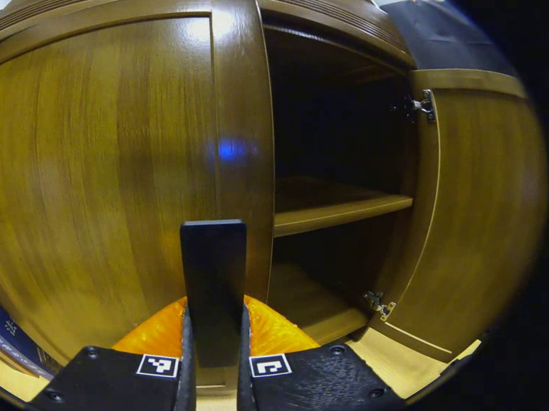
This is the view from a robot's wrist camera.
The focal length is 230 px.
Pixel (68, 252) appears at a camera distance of 10.7 cm.
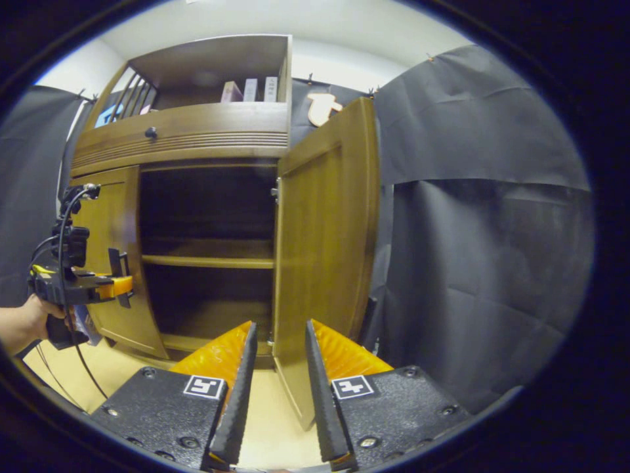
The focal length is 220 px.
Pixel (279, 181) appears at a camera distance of 35.1 cm.
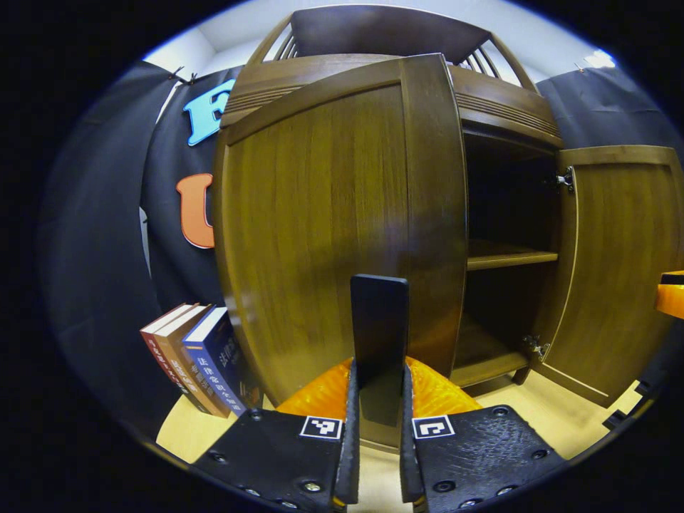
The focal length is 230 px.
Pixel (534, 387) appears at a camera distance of 28.2 cm.
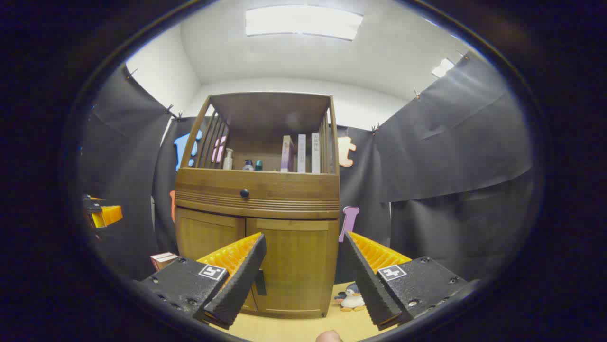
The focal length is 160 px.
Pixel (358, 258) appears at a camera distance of 9.5 cm.
